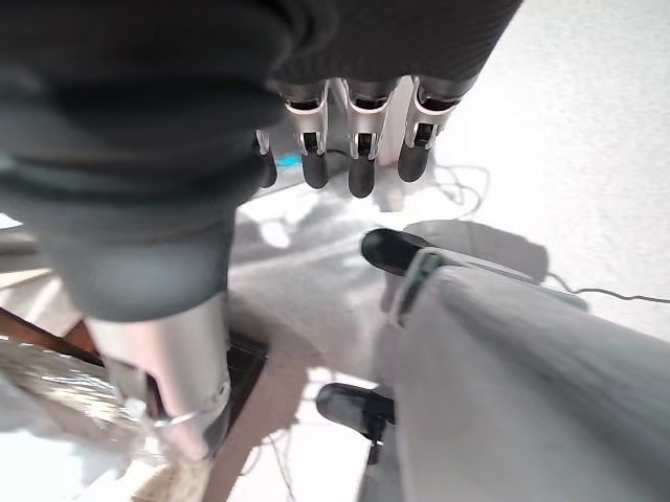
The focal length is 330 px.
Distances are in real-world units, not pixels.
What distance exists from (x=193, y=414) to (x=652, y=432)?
0.136 metres

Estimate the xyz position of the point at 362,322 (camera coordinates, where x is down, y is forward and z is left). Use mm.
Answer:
(101, 598, -79)

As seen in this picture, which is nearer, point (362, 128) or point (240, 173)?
point (240, 173)

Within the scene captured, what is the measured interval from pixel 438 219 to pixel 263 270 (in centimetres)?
32.9

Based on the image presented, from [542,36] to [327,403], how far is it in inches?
27.82

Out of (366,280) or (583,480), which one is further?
(366,280)

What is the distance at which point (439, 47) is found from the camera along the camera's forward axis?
0.243 feet

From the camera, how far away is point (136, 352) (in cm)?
6.7

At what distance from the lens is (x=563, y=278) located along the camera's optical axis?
541 millimetres

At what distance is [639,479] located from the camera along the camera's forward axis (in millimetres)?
92

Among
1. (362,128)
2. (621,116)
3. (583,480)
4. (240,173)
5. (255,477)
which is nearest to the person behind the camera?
(240,173)

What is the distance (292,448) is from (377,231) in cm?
43.4

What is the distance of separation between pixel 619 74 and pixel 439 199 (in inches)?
12.77

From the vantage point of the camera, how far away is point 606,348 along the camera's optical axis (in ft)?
0.452

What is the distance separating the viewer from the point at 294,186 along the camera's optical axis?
0.610 metres

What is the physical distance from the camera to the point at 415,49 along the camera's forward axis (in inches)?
2.89

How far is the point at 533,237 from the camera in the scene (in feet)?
1.791

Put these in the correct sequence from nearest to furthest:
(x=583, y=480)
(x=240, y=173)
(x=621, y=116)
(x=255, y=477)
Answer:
1. (x=240, y=173)
2. (x=583, y=480)
3. (x=621, y=116)
4. (x=255, y=477)

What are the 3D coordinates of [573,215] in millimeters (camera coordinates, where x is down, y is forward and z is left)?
(-82, 533, -407)

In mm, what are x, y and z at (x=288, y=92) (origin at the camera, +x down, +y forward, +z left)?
(-66, 126, 12)

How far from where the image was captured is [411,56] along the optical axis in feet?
0.247

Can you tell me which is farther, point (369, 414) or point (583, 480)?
point (369, 414)
